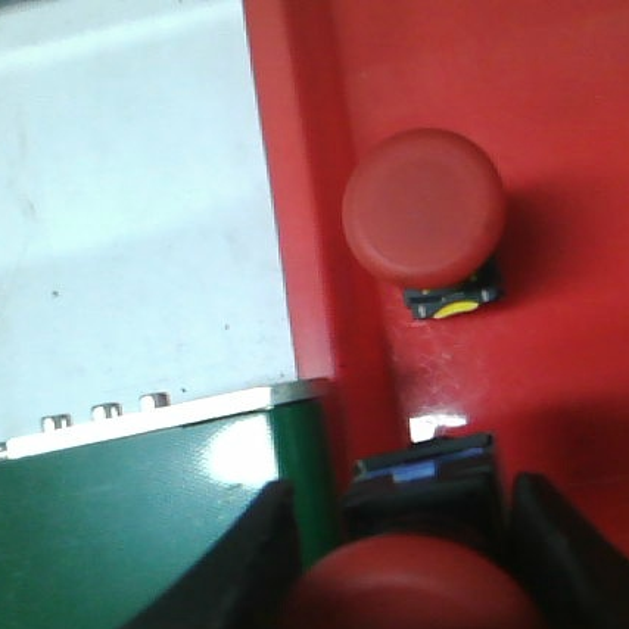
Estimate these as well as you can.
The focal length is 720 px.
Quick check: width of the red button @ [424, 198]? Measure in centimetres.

The true width of the red button @ [424, 198] is 4 cm.

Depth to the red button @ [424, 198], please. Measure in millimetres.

The range from the camera to the red button @ [424, 198] is 173 mm.

